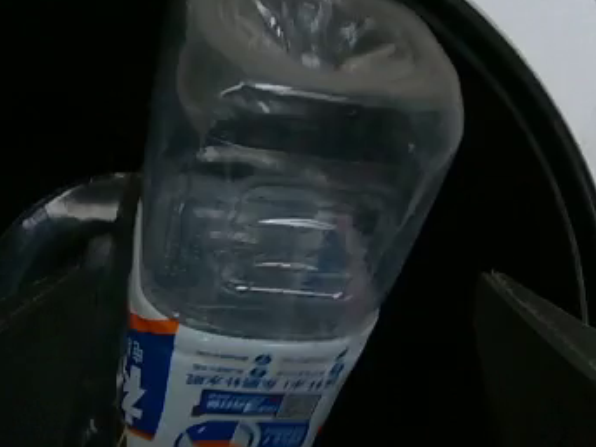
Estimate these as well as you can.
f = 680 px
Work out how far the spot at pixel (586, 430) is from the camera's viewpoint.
9.0 cm.
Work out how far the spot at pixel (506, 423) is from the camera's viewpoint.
12.7 cm.
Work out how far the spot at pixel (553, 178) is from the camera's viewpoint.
21.0 cm.
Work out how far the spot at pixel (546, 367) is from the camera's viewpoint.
10.5 cm.
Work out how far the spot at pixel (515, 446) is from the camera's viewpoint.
12.2 cm.
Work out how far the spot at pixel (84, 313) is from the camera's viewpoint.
14.7 cm.
